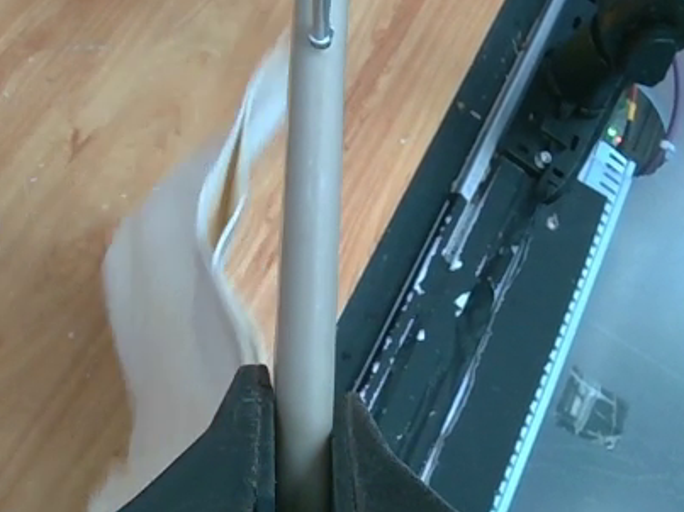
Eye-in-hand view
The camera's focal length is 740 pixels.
Who's closer to the camera, pixel (302,195) or pixel (445,77)?
pixel (302,195)
Work out which of pixel (425,409) and pixel (403,107) is closer to the camera.
pixel (425,409)
Please tell me the depth of pixel (314,94) as seen from the camera.
about 5.1 inches
Please identify which of pixel (0,477) and pixel (655,73) is nearest the camera.
pixel (0,477)
How far is pixel (0,477) from pixel (403,107)?
about 14.7 inches
Measure pixel (445,77) to pixel (425,409), straight line.
about 10.4 inches
What is the distance between pixel (302,195) and pixel (655,73), measured point to point?
about 19.2 inches
